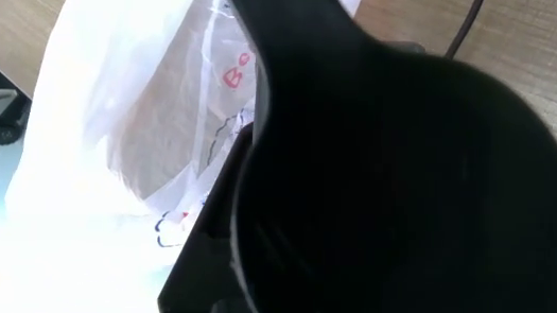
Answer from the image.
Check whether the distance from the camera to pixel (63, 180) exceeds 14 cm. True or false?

true

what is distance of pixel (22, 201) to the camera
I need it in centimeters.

25.5 cm

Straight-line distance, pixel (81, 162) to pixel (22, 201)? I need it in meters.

0.051 m

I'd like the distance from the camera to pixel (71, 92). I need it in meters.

0.280 m

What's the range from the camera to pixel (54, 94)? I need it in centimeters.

27.7 cm

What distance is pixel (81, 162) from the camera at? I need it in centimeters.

29.4 cm

